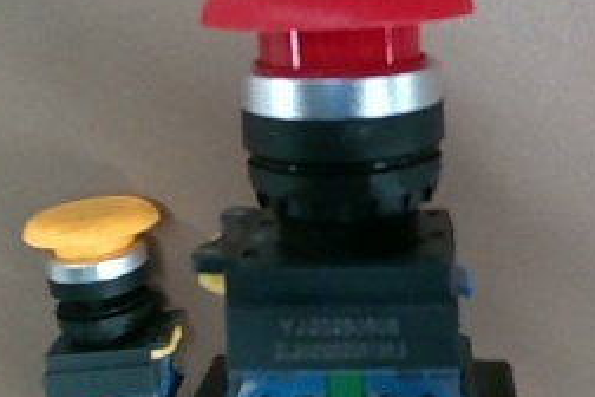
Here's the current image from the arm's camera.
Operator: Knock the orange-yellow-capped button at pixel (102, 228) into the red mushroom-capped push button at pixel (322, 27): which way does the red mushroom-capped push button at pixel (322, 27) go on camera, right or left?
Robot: right
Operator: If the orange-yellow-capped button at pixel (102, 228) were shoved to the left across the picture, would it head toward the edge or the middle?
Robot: the edge
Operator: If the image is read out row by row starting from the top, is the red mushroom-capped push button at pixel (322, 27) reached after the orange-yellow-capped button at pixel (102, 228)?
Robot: no
